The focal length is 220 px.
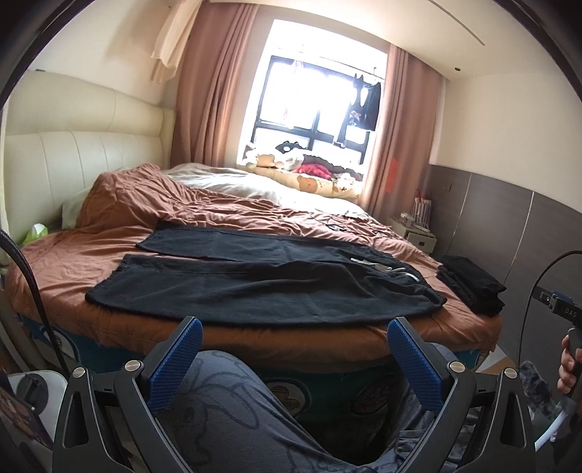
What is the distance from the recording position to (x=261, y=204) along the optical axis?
1192 millimetres

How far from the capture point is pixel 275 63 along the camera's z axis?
6.812 feet

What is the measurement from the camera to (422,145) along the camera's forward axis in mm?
1829

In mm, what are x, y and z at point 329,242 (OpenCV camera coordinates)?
(146, -41, 886)

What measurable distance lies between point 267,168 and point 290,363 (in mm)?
1777

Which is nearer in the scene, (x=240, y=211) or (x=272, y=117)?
(x=240, y=211)

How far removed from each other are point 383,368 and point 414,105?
7.558 feet

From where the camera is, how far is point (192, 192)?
3.614ft

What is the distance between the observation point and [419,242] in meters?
1.782

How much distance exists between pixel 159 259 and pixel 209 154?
4.711 feet

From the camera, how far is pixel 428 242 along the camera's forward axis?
5.884 ft

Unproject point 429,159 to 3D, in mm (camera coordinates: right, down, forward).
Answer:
(1461, -1000, 1927)

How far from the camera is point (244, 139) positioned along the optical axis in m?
1.809

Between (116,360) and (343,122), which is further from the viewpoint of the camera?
(343,122)

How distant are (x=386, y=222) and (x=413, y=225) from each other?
277 mm

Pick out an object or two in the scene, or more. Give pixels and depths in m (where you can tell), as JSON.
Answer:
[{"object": "wide bed", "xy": [91, 254]}, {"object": "black pants", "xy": [262, 287], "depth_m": 0.510}]

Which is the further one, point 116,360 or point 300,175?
point 300,175

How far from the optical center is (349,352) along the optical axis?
40.8cm
